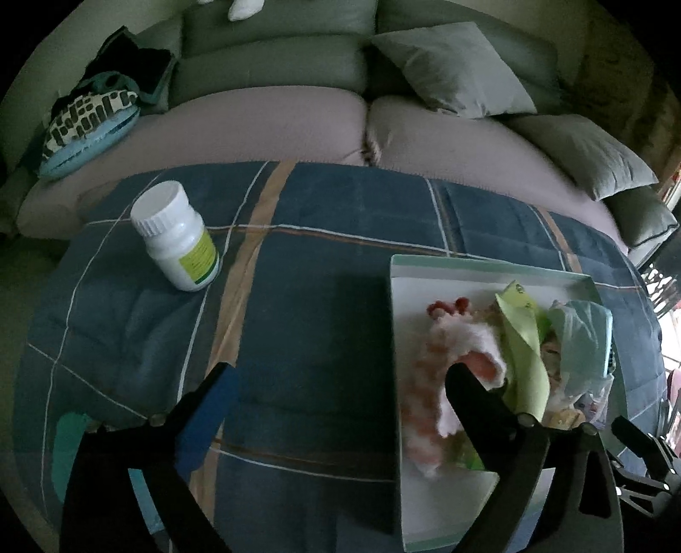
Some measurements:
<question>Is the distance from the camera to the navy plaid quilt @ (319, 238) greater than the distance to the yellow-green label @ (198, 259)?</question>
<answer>yes</answer>
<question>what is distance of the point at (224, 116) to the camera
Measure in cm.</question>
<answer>47 centimetres</answer>
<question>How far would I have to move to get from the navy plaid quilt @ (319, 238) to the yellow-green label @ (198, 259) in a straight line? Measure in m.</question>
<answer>0.12 metres</answer>
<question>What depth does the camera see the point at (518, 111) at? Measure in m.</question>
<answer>0.50 metres</answer>
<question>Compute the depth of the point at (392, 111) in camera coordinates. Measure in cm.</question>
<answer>53 centimetres</answer>
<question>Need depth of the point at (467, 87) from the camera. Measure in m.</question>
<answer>0.46 metres</answer>
